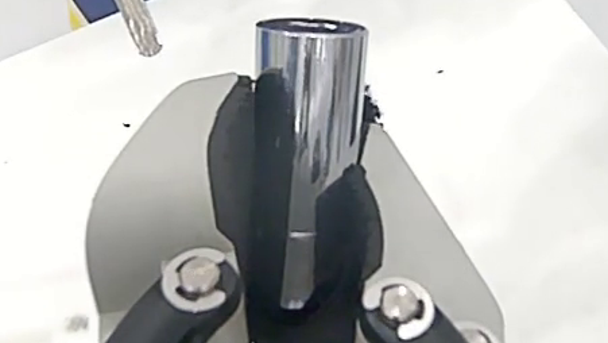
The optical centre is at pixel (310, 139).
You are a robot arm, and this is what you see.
Using the camera axes x right, y down, z forward, what are the x, y, z coordinates of the cylinder in cm? -> (0.0, -1.5, 11.4)
